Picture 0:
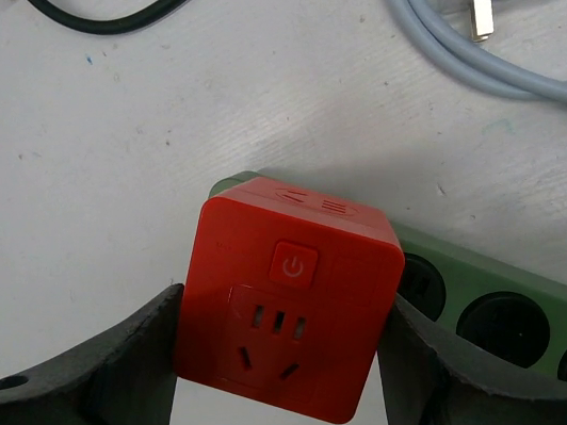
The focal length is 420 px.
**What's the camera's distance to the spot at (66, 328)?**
Roughly 28.0 centimeters.

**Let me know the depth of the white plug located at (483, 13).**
Roughly 15.9 centimeters.

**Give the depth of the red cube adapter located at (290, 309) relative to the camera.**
Roughly 11.6 centimeters.

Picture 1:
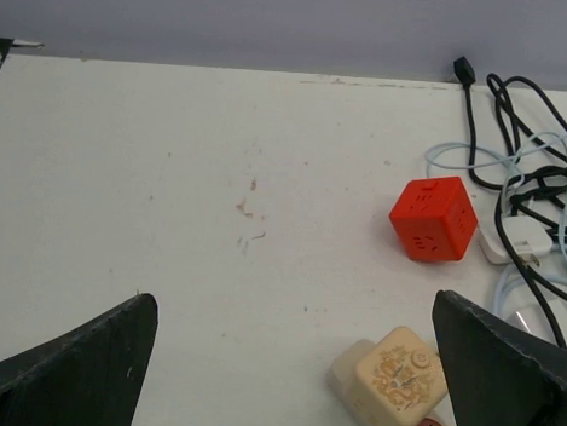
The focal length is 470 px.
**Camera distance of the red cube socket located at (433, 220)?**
Roughly 41.4 centimeters.

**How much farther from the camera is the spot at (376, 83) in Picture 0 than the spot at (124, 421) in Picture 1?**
7.0 centimeters.

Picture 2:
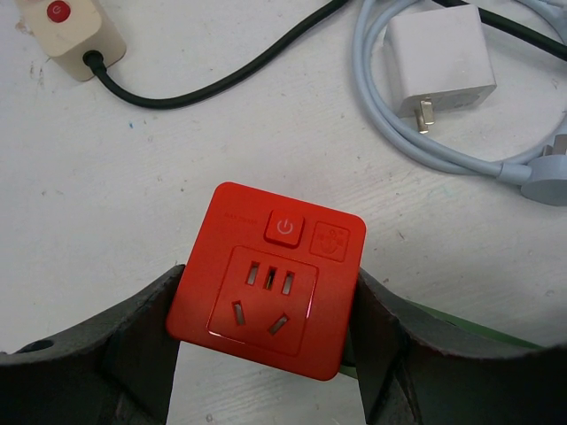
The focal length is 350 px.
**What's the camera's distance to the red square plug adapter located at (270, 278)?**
Roughly 12.0 centimeters.

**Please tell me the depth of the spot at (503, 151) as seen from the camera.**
Roughly 21.8 centimeters.

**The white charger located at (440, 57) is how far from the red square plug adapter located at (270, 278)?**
Roughly 17.3 centimeters.

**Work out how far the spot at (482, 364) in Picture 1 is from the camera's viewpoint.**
Roughly 10.3 centimeters.

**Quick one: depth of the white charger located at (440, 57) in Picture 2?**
Roughly 20.4 centimeters.

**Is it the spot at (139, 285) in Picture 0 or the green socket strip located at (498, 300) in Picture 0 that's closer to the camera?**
The green socket strip located at (498, 300) in Picture 0.

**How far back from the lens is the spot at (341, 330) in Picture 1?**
Roughly 42.2 centimeters.

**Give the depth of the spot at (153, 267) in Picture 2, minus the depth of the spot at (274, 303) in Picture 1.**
-21.1 centimeters.

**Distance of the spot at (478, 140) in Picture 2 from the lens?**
Roughly 22.1 centimeters.

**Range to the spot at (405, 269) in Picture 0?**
Roughly 16.9 centimeters.

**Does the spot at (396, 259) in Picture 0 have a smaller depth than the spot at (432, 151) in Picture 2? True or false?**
True.

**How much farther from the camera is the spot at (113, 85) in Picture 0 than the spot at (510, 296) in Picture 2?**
3.1 centimeters.

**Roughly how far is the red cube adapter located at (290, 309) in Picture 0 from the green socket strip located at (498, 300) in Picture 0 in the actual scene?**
Roughly 9.8 centimeters.

